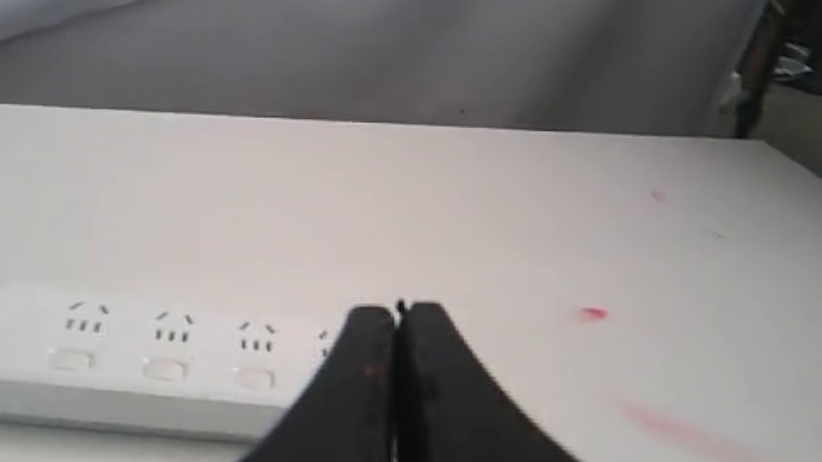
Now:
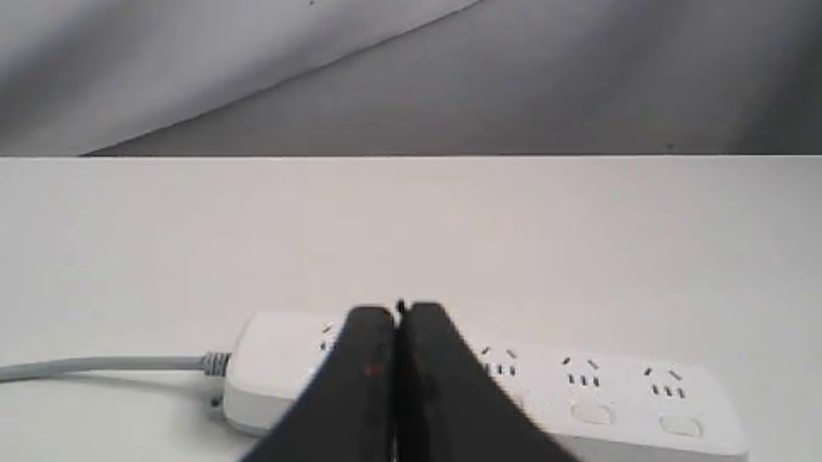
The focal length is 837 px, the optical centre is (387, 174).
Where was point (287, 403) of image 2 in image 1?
[21, 388]
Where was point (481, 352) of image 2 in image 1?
[244, 331]
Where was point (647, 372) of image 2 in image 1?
hidden
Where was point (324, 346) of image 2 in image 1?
[74, 325]
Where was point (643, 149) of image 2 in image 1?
[445, 117]
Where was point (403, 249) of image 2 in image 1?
[183, 215]
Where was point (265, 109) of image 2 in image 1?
[50, 48]
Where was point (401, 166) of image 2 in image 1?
[195, 122]
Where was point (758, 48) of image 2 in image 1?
[555, 29]
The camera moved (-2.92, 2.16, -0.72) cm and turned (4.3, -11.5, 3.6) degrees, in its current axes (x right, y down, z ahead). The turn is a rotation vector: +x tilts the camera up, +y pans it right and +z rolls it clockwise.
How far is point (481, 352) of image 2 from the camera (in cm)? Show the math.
Same point in image 1: (244, 331)
Lens distortion: small
With the camera's turn undone = (244, 331) rotated by (-4.3, 11.5, -3.6) degrees = (424, 398)
Parallax in x = 424 - 481 = -57 px
Pixels from centre = 424 - 387 = 37 px
Depth = (focal length * move right - pixels from centre * move ahead) / parallax = (837 * (-2.92) - 37 * (-0.72)) / (-57) = (-2444.04 - (-26.64)) / (-57) = -2417.4 / (-57) = 42.4 cm
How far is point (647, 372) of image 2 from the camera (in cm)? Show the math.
Same point in image 1: hidden, so can't triangulate
Depth by eye ~ 43.2 cm
